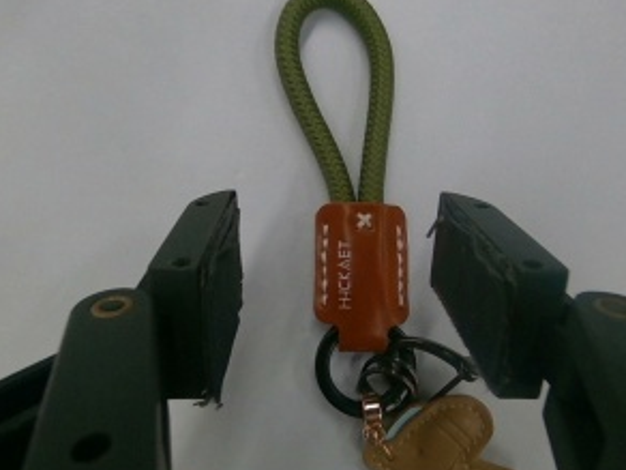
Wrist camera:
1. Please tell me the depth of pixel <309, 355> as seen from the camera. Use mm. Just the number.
136
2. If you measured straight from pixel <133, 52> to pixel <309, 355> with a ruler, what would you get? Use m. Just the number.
0.104
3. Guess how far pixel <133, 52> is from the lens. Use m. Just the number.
0.138
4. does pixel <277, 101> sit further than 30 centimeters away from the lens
No
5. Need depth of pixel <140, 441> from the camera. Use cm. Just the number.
5.1
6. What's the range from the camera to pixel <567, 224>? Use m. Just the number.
0.141
